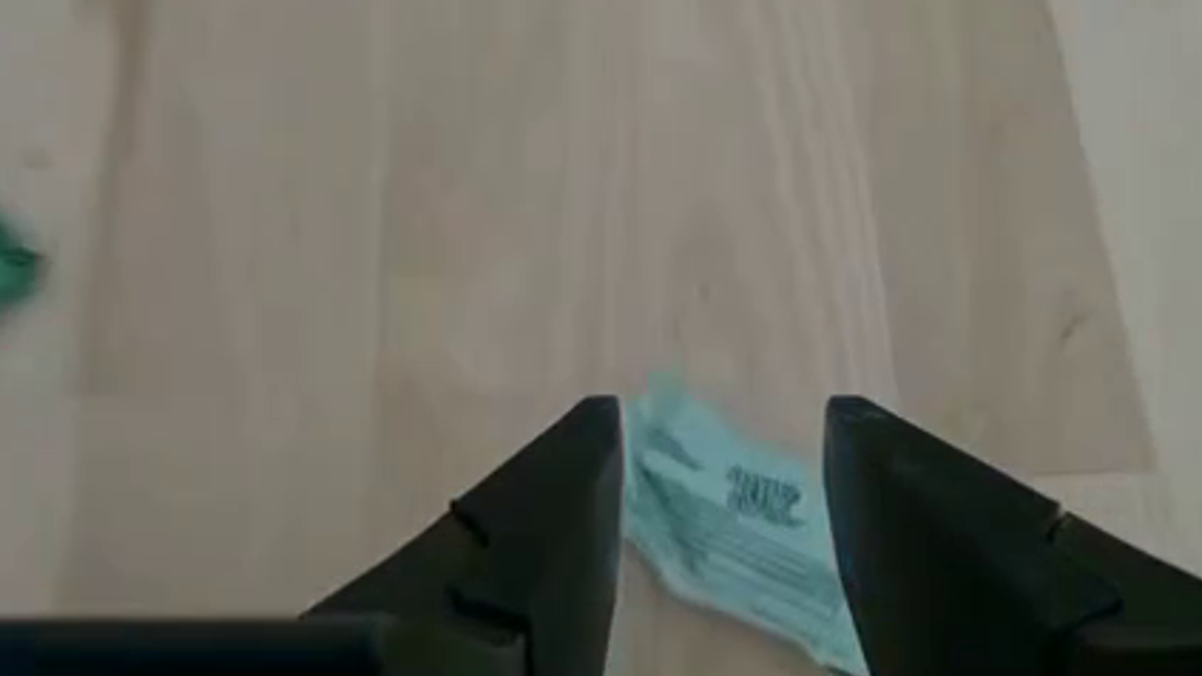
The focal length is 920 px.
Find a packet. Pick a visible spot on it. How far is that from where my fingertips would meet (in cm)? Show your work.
Where the fingertips would meet: pixel (721, 431), depth ~ 10.9 cm
Packet: pixel (726, 512), depth ~ 15.1 cm
Ahead = object depth - fingertip depth = 15.1 - 10.9 = 4.2 cm
Right of the fingertips ~ 0.5 cm
Down from the fingertips ~ 2.1 cm
Distance = sqrt(ahead**2 + right**2 + down**2) = sqrt(4.2**2 + 0.5**2 + 2.1**2) = 4.7 cm
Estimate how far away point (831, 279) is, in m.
0.171
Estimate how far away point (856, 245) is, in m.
0.174
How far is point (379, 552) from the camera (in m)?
0.145
